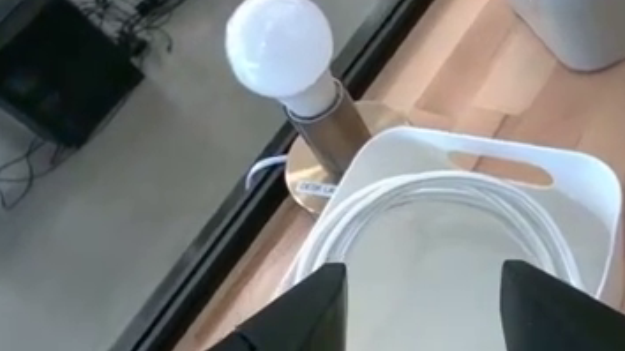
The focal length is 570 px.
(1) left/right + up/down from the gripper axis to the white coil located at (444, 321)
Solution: Right 3.1 centimeters, down 12.4 centimeters.
